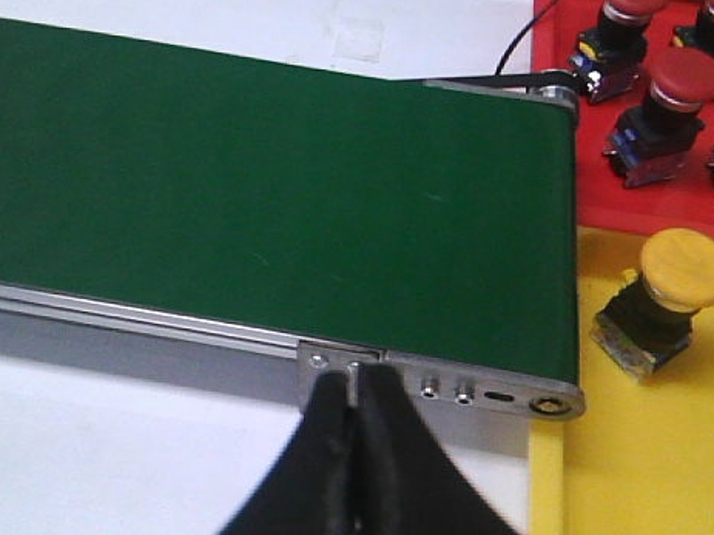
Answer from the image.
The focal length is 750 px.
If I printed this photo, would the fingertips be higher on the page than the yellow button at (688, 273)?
no
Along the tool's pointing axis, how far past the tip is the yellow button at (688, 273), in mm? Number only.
186
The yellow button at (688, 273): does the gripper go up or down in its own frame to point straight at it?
down
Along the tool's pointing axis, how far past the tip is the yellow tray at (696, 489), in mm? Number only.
172
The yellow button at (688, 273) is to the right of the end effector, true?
yes
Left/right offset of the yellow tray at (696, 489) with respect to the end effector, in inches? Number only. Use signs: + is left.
-5.9
